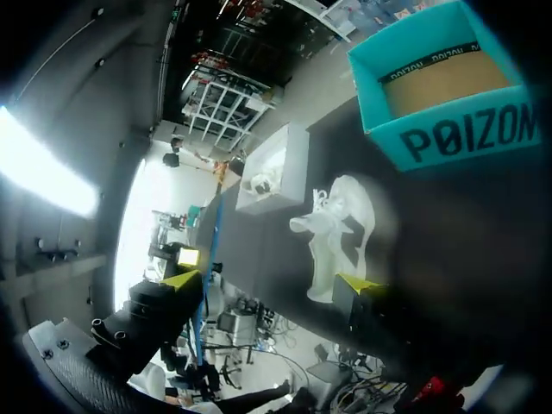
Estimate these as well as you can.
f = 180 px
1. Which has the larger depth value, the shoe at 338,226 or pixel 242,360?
pixel 242,360
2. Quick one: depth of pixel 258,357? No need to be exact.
1.7 meters
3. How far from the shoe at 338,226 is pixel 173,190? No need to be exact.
4.6 meters
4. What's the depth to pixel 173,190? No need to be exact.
4.1 meters
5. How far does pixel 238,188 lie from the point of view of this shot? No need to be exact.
1.2 meters
